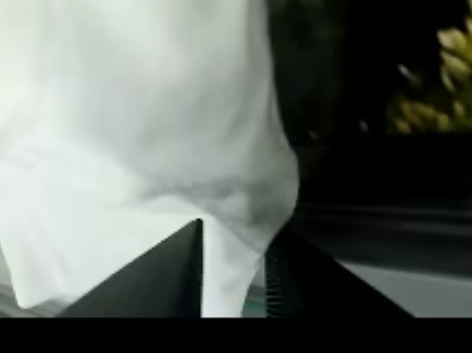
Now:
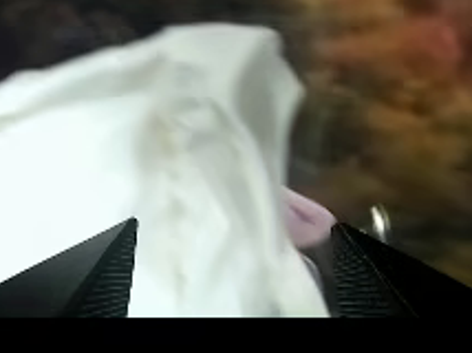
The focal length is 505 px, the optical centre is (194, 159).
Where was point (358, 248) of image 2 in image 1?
on the gripper
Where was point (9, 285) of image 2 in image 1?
on the gripper
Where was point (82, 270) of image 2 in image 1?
on the gripper
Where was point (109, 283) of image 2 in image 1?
on the gripper
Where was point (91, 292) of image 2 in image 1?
on the gripper
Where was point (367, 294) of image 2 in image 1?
on the gripper
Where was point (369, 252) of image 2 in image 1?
on the gripper
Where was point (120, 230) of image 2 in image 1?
on the gripper
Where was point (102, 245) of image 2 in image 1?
on the gripper
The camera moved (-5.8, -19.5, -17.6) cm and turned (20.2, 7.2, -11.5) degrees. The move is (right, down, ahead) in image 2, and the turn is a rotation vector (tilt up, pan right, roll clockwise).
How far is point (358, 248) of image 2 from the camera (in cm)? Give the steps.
In image 1: it moves with the camera, so can't triangulate
Estimated depth ~ 14.3 cm
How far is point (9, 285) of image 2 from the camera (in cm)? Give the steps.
In image 1: it moves with the camera, so can't triangulate
Estimated depth ~ 11.4 cm
